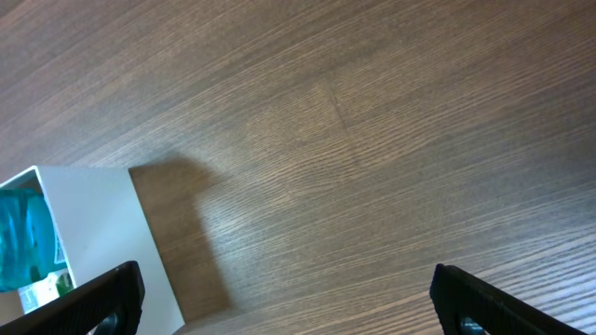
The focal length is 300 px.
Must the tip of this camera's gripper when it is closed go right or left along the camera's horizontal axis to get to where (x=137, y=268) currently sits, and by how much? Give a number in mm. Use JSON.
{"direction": "left", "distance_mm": 47}

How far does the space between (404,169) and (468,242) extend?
0.084 m

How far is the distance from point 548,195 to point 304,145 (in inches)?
8.50

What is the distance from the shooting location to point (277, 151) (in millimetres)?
307

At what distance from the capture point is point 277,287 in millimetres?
302

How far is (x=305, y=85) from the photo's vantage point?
30.4cm

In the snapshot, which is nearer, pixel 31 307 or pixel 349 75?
pixel 349 75

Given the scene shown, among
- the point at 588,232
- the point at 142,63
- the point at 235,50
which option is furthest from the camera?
the point at 142,63

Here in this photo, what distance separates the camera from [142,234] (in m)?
0.322

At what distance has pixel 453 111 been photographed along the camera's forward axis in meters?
0.273

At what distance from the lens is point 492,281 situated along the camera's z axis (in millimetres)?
260

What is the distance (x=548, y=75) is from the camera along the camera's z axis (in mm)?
257

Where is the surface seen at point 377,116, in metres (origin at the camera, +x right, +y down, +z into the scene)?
(0.078, -0.047, 0.287)

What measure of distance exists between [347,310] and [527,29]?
0.301m

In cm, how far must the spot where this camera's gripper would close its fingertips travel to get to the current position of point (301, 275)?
21.6

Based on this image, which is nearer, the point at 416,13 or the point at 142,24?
the point at 416,13

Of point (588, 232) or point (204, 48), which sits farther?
point (204, 48)

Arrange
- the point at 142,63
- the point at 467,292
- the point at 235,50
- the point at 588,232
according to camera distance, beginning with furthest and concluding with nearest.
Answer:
the point at 142,63
the point at 235,50
the point at 588,232
the point at 467,292

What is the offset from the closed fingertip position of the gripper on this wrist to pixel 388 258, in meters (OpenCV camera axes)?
(0.087, 0.051, 0.185)

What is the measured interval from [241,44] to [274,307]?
0.275 m

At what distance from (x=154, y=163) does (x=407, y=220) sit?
0.900ft

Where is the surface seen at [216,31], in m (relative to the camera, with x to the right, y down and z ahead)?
(-0.086, -0.148, 0.328)

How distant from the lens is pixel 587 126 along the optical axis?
250 mm

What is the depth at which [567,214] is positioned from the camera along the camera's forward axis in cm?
25.0

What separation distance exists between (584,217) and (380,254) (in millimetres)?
168

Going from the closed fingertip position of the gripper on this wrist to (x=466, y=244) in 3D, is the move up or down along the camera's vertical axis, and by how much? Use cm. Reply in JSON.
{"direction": "down", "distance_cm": 3.4}

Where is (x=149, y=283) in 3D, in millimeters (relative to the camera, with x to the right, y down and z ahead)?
(-146, 118, 301)
